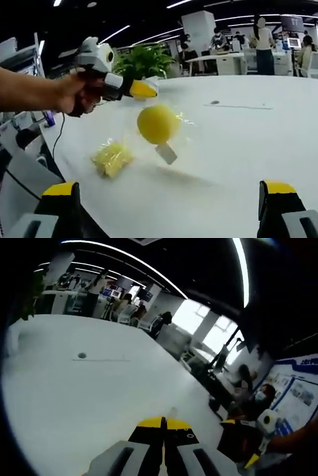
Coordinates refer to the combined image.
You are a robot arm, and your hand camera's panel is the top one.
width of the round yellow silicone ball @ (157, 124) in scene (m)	0.072
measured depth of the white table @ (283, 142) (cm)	29.6
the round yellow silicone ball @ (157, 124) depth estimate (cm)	26.4
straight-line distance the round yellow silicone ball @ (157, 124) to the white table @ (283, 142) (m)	0.311
